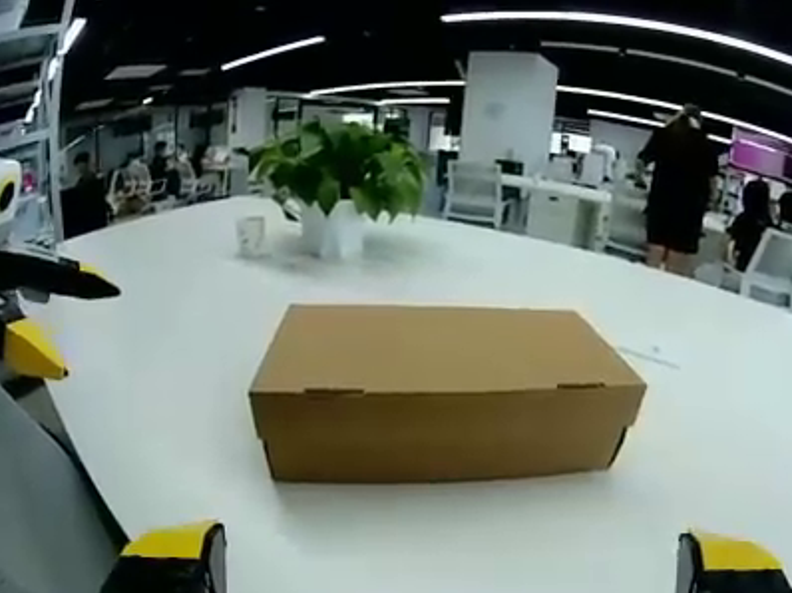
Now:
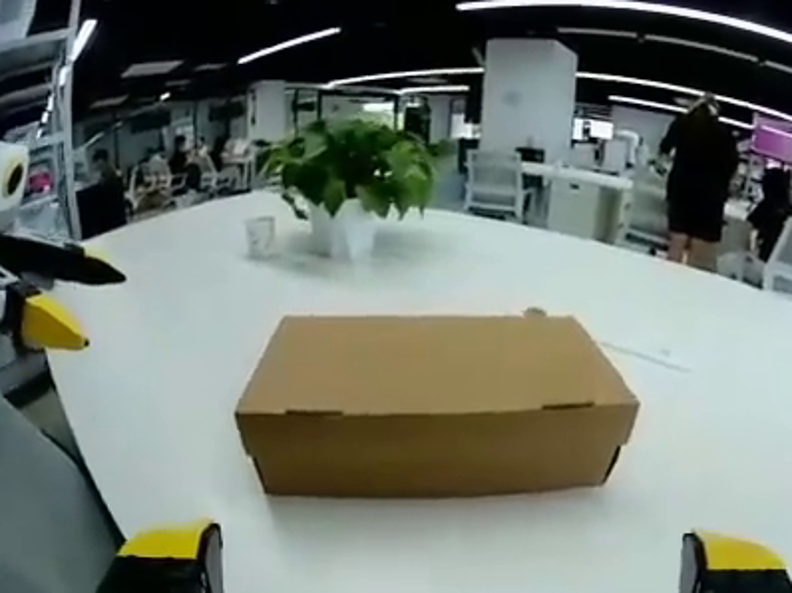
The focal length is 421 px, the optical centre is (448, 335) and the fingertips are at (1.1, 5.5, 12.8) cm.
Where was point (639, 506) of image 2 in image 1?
[642, 492]
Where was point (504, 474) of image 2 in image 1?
[513, 457]
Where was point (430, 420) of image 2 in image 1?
[445, 399]
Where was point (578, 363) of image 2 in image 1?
[583, 349]
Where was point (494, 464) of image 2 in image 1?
[504, 447]
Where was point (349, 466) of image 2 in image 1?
[362, 449]
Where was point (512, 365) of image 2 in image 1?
[520, 350]
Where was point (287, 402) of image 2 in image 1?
[305, 382]
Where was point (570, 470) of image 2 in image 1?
[577, 453]
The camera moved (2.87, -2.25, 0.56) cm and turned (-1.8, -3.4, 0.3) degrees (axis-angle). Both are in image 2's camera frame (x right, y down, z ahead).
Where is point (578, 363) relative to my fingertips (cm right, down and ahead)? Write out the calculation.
Match in image 1: (583, 349)
Lens distortion: small
With the camera's turn undone = (583, 349) rotated by (1.8, 3.4, -0.3) degrees = (611, 335)
Shift in x = 611 − 578 = 33 px
Pixels from centre = 611 − 448 = 163 px
Depth = (focal length × move right − pixels from centre × move ahead) ÷ shift = (421 × 2.87 − 163 × 0.56) ÷ 33 = (1208.27 − 91.28) ÷ 33 = 1116.99 ÷ 33 = 33.8 cm
Right of the camera ≈ 10.8 cm
Down from the camera ≈ 2.3 cm
Offset = (right, down, depth) − fingertips = (10.8, 2.3, 33.8) − (1.1, 5.5, 12.8) = (9.7, -3.2, 21.0) cm
If I closed now, would that point be between the fingertips? no
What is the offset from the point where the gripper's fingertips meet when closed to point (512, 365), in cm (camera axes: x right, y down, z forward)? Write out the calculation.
Match in image 1: (520, 350)
Lens distortion: small
With the camera's turn undone = (520, 350) rotated by (1.8, 3.4, -0.3) degrees = (546, 336)
Shift in x = 546 − 512 = 34 px
Pixels from centre = 546 − 448 = 98 px
Depth = (focal length × move right − pixels from centre × move ahead) ÷ shift = (421 × 2.87 − 98 × 0.56) ÷ 34 = (1208.27 − 54.88) ÷ 34 = 1153.39 ÷ 34 = 33.9 cm
Right of the camera = (x − centre x) × depth ÷ focal length = (512 − 448) × 33.9 ÷ 421 = 5.2 cm
Down from the camera = (y − centre y) × depth ÷ focal length = (365 − 335) × 33.9 ÷ 421 = 2.4 cm
Offset = (right, down, depth) − fingertips = (5.2, 2.4, 33.9) − (1.1, 5.5, 12.8) = (4.1, -3.1, 21.1) cm
If I closed now, would that point be between the fingertips? no
